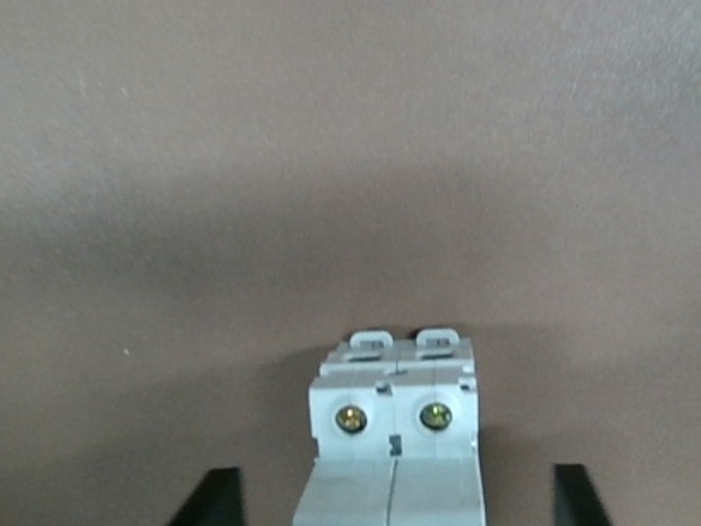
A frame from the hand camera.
Prompt: What's the distance from the claw tips to the breaker at [389, 523]? Report lengths in mm.
Response: 45

